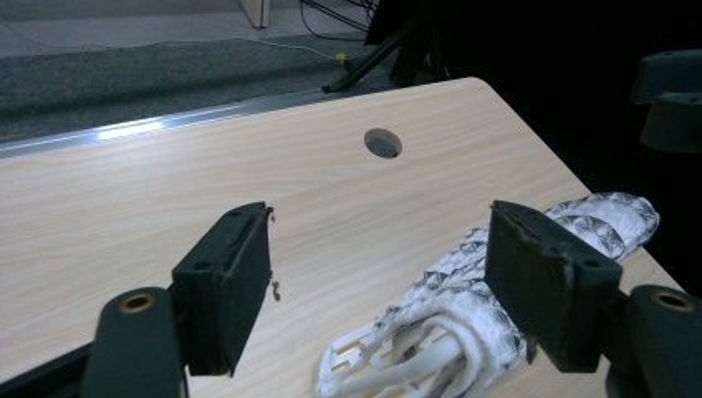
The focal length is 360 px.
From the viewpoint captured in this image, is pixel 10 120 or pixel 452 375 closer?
pixel 452 375

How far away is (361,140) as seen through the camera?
0.438 metres

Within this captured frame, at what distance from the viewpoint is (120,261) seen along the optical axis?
291 mm

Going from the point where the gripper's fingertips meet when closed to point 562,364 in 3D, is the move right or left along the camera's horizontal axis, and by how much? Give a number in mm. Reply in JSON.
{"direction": "right", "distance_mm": 31}

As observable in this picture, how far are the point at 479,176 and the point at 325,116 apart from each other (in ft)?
0.678

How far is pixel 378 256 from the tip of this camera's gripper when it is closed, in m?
0.245

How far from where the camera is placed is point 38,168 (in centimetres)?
31.8

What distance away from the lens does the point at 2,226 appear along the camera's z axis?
0.284 metres

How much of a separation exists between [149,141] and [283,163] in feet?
0.444

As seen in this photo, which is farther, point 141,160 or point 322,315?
point 141,160

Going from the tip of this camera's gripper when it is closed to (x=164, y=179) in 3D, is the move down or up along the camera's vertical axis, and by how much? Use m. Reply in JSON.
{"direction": "up", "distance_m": 0.026}

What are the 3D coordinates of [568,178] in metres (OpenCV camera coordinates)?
(0.300, -0.029, 0.492)

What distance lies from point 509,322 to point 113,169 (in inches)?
14.01

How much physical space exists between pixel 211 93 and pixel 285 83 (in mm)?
285

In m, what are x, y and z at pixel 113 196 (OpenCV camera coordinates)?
(-0.213, -0.002, 0.320)

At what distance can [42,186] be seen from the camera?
31.0 cm

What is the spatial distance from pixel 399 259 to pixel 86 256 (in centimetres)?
27.1

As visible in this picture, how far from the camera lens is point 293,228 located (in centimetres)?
34.8

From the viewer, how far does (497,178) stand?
459 mm

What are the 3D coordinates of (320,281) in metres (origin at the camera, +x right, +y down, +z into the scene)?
(-0.028, 0.074, 0.324)

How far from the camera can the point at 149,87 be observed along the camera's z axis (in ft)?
4.024

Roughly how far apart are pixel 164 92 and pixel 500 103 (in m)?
1.127

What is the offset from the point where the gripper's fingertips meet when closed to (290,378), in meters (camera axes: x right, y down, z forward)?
(-0.056, 0.130, 0.160)

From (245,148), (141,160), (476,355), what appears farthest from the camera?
(245,148)

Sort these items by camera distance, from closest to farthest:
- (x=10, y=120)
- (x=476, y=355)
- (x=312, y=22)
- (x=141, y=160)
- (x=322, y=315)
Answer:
(x=476, y=355)
(x=322, y=315)
(x=141, y=160)
(x=10, y=120)
(x=312, y=22)

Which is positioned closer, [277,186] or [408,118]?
[277,186]

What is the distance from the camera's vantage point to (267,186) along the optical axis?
367mm
